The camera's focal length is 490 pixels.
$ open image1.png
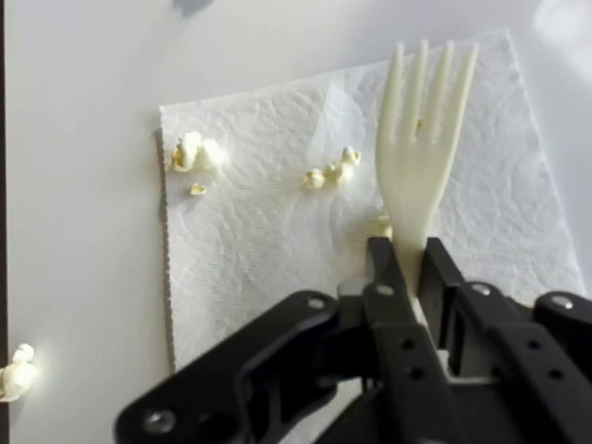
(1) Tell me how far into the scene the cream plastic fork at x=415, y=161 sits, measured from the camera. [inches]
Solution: 6.7 inches
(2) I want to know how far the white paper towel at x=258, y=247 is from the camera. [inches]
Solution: 9.2 inches
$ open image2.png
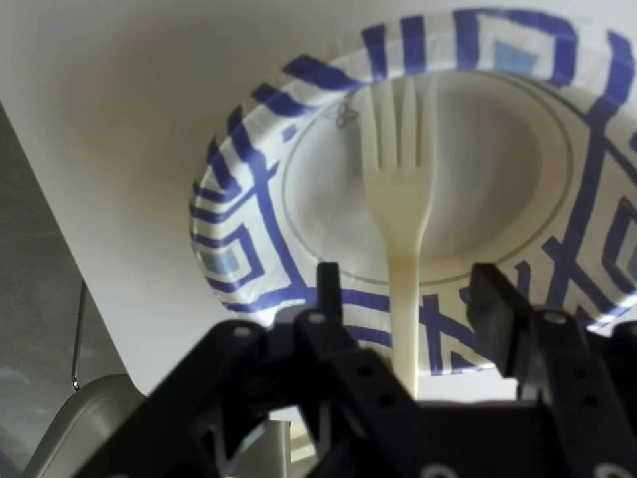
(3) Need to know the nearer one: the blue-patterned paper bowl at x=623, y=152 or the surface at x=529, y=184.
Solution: the blue-patterned paper bowl at x=623, y=152
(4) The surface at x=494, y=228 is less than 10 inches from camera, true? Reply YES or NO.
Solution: YES
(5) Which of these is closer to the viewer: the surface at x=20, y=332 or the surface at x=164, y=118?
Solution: the surface at x=164, y=118
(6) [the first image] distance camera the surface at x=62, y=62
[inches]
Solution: 11.4 inches
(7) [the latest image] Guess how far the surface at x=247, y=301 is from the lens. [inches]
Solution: 6.7 inches
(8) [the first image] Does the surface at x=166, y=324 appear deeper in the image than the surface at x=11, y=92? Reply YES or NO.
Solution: NO
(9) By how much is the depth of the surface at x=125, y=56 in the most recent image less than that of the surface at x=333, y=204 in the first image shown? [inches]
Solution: 3.2 inches
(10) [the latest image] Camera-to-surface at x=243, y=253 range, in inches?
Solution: 6.4 inches
